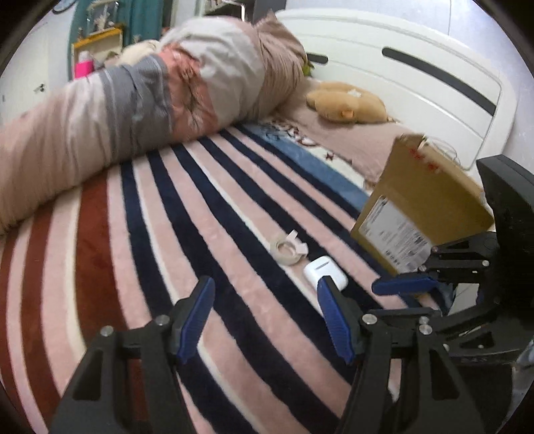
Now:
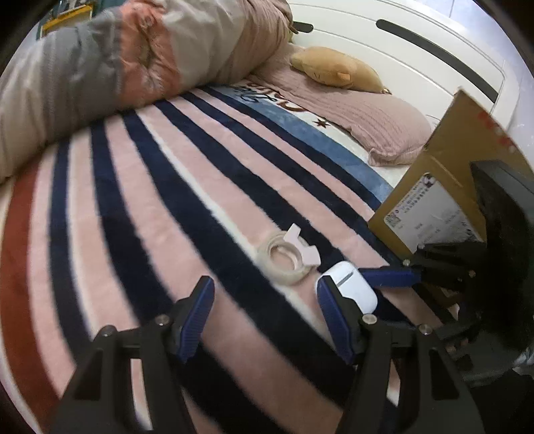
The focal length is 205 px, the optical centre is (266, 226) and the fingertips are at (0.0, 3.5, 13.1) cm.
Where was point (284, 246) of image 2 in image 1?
[287, 243]
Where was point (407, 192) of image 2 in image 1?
[371, 209]
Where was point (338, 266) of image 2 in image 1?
[321, 258]
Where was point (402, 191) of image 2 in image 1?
[368, 209]
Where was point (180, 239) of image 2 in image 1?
[225, 237]
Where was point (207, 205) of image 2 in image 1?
[242, 219]
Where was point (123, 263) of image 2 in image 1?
[190, 249]
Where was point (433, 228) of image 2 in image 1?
[391, 234]
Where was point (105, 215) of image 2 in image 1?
[174, 221]
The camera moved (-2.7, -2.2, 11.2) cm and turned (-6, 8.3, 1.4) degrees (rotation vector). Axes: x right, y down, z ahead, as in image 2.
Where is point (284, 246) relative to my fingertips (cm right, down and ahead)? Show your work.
Same point in image 1: (287, 243)
Lens distortion: small
Corrected for the turn = (287, 243) rotated by (6, -8.3, -1.4) degrees = (257, 221)
Parallax in x = 257 - 284 = -27 px
Pixels from centre = 257 - 266 = -9 px
Depth = (focal length × move right - pixels from centre × move ahead) / parallax = (205 × (-2.7) - (-9) × 11.2) / (-27) = (-553.5 - (-100.8)) / (-27) = -452.7 / (-27) = 16.8 cm
Right of the camera = (x - centre x) × depth / focal length = (284 - 266) × 16.8 / 205 = 1.5 cm
Down from the camera = (y - centre y) × depth / focal length = (246 - 226) × 16.8 / 205 = 1.6 cm
From the fingertips = (right, down, depth) - fingertips = (1.5, 1.6, 16.8) - (0.0, 3.5, 13.1) = (1.5, -1.9, 3.7) cm
Would the fingertips close on that exact spot? no
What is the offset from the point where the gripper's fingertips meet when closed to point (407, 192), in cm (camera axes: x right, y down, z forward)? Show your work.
Same point in image 1: (371, 209)
Lens distortion: too large to triangulate
Depth ≈ 15.5 cm
Right of the camera ≈ 13.0 cm
Down from the camera ≈ -3.1 cm
From the fingertips = (right, down, depth) - fingertips = (13.0, -3.1, 15.5) - (0.0, 3.5, 13.1) = (13.0, -6.6, 2.4) cm
Would the fingertips close on that exact spot? no
